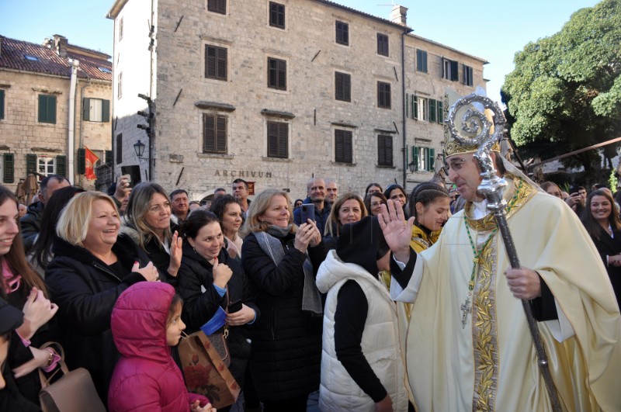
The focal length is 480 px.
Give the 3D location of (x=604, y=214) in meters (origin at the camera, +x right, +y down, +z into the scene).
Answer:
(3.59, 0.10, 5.87)

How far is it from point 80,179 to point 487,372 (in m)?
25.5

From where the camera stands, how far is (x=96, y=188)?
24.4 metres

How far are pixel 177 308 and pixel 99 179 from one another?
23087mm

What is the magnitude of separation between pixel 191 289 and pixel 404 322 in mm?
1516

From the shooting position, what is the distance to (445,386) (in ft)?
9.74

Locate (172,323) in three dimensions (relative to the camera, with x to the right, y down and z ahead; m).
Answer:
(-0.68, 0.58, 2.37)

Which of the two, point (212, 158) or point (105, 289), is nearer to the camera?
point (105, 289)

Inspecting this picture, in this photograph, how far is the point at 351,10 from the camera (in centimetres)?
2198

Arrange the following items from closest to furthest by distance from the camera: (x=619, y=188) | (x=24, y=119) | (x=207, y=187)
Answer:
(x=619, y=188)
(x=207, y=187)
(x=24, y=119)

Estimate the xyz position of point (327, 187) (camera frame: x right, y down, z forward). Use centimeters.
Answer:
(26, -29, 735)

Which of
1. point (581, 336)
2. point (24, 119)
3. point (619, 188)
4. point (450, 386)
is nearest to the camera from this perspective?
point (581, 336)

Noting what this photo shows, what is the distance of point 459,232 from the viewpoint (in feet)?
10.1

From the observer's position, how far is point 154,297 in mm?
2219

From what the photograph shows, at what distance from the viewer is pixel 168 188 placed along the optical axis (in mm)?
17312

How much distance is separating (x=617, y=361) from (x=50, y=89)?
2592cm

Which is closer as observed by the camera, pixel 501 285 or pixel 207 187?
pixel 501 285

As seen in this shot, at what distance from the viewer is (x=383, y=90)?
23531 mm

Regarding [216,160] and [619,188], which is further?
[216,160]

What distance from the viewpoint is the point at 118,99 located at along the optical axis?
21375 mm

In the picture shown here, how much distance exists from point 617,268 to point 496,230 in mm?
3881

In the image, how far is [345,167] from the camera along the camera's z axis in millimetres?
21719

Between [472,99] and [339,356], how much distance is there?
1.61 metres
